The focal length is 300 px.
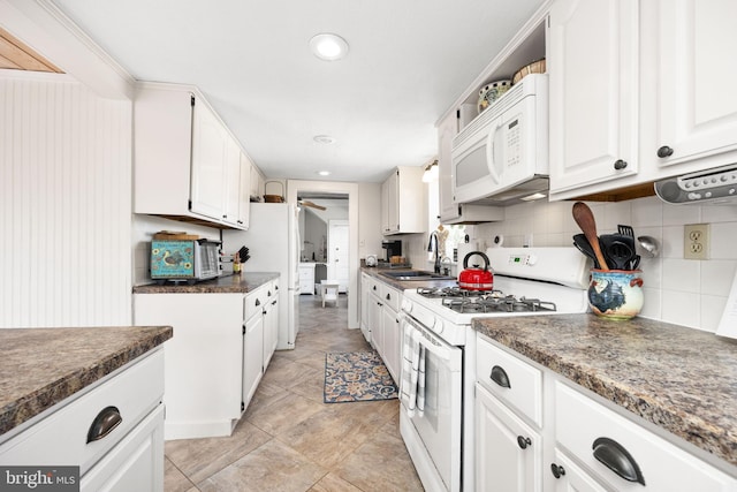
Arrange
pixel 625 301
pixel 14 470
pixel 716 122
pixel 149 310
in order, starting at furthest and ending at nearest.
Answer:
pixel 149 310 → pixel 625 301 → pixel 716 122 → pixel 14 470

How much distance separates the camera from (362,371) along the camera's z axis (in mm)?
2861

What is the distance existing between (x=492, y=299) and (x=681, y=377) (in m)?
0.90

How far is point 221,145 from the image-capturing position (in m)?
2.40

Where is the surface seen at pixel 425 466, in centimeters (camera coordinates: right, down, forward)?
(27, 105, 146)

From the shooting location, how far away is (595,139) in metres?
1.02

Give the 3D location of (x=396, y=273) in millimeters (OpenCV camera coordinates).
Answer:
(314, 308, 3385)

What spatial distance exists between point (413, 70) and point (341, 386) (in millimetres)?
2383

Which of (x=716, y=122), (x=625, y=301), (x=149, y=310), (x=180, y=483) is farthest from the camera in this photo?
(x=149, y=310)

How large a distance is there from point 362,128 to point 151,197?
1604mm

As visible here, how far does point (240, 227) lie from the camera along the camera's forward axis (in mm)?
3020

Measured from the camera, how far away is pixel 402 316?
1870 mm

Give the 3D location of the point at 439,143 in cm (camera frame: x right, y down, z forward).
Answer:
(56, -80, 239)

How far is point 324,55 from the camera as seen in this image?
158 cm

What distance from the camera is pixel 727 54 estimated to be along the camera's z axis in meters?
0.71

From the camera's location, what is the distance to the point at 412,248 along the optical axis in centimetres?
412

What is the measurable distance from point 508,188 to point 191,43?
1713 mm

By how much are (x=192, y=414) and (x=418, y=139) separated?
2719 millimetres

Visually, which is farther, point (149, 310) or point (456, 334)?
point (149, 310)

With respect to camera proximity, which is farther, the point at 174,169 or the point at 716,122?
the point at 174,169

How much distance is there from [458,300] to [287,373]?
2.00 meters

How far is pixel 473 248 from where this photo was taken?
2355 millimetres

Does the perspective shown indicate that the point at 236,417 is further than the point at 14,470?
Yes
